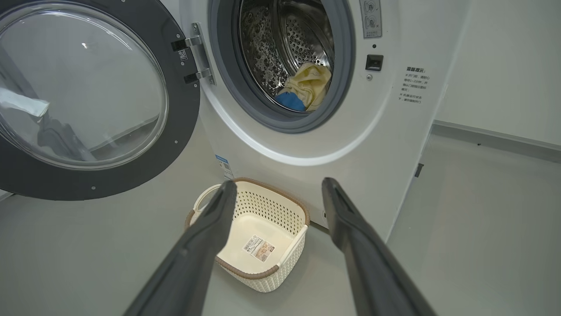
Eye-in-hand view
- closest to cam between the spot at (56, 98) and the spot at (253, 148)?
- The spot at (56, 98)
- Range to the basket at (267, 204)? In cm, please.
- Approximately 64.1 cm
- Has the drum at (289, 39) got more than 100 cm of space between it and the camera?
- No
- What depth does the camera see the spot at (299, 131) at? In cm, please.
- Approximately 47.1 cm
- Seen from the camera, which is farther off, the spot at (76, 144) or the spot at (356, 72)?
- The spot at (76, 144)
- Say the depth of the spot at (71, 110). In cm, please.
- Approximately 37.1 cm
